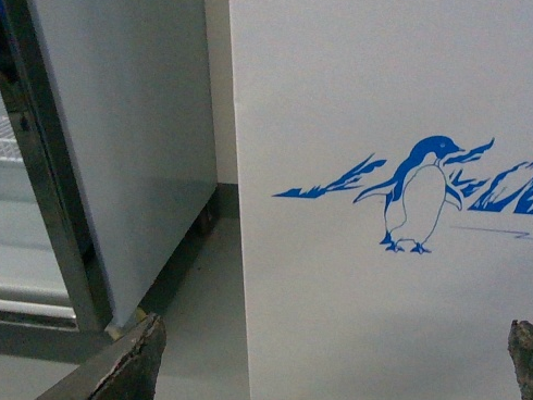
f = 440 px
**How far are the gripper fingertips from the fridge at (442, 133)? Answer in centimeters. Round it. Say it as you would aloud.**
thirty-two centimetres

